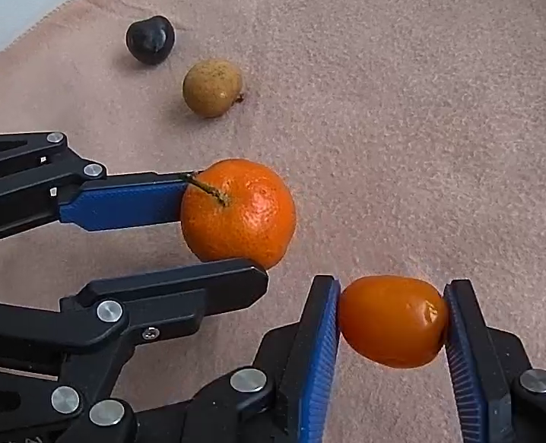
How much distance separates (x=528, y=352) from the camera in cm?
14.6

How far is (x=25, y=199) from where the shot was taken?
0.144 m

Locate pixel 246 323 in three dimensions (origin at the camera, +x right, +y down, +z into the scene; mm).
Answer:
(-12, 40, 181)

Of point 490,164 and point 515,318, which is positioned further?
point 490,164

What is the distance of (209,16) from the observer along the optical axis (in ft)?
0.830

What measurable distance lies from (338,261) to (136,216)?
78 mm

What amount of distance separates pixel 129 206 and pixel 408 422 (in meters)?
0.122

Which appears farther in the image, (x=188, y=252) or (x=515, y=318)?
(x=188, y=252)

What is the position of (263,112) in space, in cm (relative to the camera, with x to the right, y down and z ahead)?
(-0.5, -5.1, 21.6)

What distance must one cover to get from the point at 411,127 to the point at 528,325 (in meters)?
0.098

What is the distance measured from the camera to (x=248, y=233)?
0.451 feet

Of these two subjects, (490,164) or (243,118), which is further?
(243,118)

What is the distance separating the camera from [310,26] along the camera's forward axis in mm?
229

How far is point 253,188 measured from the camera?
140 mm

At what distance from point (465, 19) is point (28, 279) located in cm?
25.9

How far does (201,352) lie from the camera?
0.180 meters

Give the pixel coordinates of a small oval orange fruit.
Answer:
[393, 321]

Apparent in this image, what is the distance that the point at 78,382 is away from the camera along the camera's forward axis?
99 millimetres
